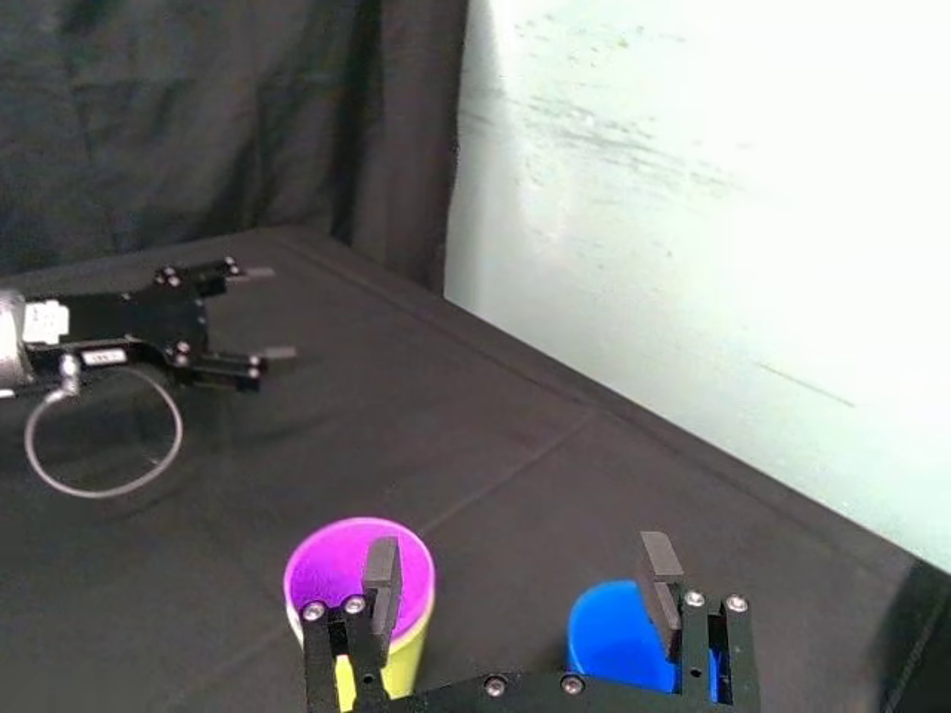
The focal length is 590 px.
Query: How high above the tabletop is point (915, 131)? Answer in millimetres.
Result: approximately 235 mm
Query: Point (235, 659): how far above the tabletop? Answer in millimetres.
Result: approximately 0 mm
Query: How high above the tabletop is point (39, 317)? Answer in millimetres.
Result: approximately 131 mm
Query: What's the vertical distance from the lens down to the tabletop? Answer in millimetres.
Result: approximately 309 mm
